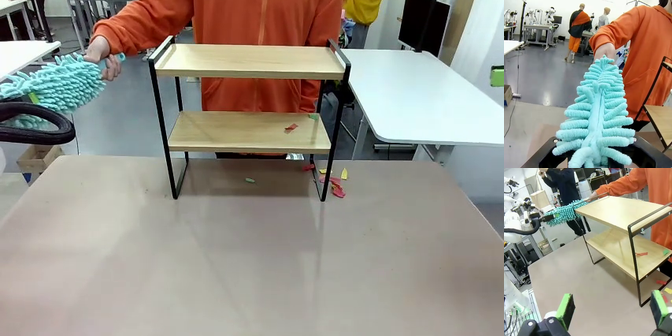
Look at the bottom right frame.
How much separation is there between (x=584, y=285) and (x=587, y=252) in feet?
0.989

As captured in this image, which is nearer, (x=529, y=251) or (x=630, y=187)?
(x=630, y=187)

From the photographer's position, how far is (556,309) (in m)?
0.697

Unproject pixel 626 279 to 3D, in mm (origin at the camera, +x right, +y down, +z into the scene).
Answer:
(183, 135, 684)

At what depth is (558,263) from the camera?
3.424 ft

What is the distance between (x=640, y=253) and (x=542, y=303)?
22.86 inches

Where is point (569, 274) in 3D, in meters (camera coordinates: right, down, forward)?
(-0.117, 0.135, 0.892)

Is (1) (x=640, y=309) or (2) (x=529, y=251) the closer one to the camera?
(1) (x=640, y=309)

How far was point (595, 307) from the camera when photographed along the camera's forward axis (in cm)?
62.3

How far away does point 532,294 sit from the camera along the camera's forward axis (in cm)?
97.8

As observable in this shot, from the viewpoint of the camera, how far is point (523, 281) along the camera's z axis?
2.587m

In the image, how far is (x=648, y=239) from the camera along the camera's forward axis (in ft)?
1.961

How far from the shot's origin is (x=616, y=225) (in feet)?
1.376

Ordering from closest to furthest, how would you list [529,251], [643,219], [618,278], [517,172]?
[643,219] < [618,278] < [529,251] < [517,172]

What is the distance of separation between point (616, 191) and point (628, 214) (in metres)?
0.419

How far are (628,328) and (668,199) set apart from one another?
20.47 inches

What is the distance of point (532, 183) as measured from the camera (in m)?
4.752

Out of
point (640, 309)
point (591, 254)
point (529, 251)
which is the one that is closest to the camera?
point (640, 309)

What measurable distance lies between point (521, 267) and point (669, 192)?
8.963 ft

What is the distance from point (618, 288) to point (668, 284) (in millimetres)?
232

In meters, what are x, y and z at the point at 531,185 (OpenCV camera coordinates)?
(-2.087, -2.414, 4.765)

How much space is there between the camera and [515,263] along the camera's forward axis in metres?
2.567
